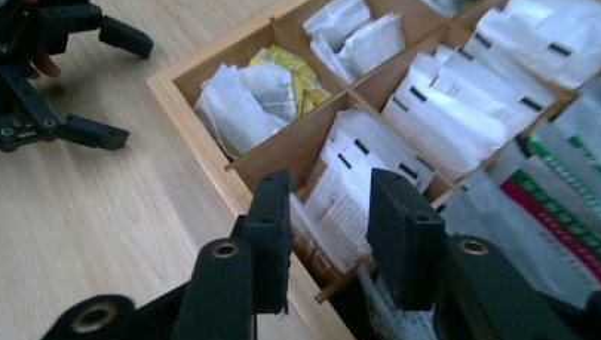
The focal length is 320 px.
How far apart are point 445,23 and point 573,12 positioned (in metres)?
0.064

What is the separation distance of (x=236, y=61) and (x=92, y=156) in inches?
5.97

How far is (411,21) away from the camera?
0.190 m

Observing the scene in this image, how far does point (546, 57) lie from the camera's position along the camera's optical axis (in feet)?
0.512

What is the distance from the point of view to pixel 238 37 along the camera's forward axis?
0.609 feet

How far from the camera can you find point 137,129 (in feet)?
0.857

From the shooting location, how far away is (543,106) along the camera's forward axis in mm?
144

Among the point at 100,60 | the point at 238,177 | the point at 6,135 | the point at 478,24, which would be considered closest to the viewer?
the point at 238,177

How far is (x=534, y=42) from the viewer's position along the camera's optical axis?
160 millimetres

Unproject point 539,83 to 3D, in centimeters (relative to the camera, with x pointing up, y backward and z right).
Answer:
(4.0, -14.8, 11.1)

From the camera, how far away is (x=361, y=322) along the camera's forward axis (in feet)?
0.427

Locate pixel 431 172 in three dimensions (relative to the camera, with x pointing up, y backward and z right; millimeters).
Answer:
(-1, -137, 56)

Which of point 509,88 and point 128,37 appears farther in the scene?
point 128,37

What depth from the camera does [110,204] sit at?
0.233 metres

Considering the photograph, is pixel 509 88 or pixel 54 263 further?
pixel 54 263

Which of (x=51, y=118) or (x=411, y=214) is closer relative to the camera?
(x=411, y=214)

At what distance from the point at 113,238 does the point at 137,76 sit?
0.487ft

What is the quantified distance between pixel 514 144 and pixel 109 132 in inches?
9.66

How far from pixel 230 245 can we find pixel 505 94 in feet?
0.484

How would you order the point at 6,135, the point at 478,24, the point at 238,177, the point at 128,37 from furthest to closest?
the point at 128,37, the point at 6,135, the point at 478,24, the point at 238,177

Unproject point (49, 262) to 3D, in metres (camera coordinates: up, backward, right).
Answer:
(-0.063, -0.219, -0.170)

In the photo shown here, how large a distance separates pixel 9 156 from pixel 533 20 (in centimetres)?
38.3

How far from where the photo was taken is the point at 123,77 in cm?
29.0
